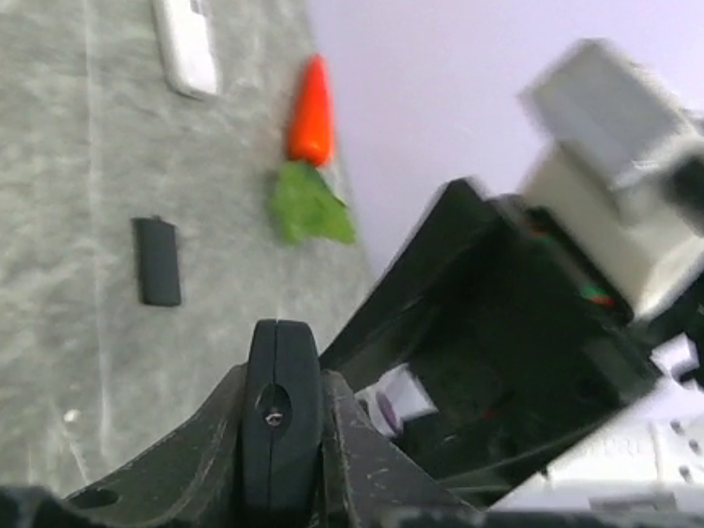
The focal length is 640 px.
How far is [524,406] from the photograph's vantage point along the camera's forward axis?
207 mm

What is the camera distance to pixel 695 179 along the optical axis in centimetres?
16.8

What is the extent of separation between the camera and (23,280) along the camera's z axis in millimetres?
314

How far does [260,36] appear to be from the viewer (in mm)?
629

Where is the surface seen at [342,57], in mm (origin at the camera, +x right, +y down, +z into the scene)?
(-13, -249, 789)

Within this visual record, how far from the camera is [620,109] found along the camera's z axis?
167 mm

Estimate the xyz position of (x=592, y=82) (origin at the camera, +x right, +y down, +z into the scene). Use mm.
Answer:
(62, -47, 171)

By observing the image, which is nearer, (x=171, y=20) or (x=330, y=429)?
(x=330, y=429)

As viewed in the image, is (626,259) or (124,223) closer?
(626,259)

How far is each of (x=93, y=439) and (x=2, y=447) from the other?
5.7cm

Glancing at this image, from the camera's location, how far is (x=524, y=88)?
733 millimetres

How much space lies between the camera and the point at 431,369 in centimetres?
25.6

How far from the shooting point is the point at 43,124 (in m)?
0.347

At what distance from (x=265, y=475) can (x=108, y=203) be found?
0.322 m

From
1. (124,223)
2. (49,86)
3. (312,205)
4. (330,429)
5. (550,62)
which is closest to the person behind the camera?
(330,429)

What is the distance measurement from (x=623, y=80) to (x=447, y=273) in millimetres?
80

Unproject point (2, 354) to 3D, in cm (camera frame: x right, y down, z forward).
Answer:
(-16.8, 4.4, 29.3)

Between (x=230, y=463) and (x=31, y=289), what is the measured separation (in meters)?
0.272

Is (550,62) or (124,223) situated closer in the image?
(124,223)

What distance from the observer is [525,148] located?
2.446ft

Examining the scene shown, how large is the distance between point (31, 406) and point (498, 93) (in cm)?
60.6

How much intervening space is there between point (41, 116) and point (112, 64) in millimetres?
83

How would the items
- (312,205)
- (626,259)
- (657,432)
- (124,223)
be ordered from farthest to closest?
(312,205) > (657,432) > (124,223) > (626,259)
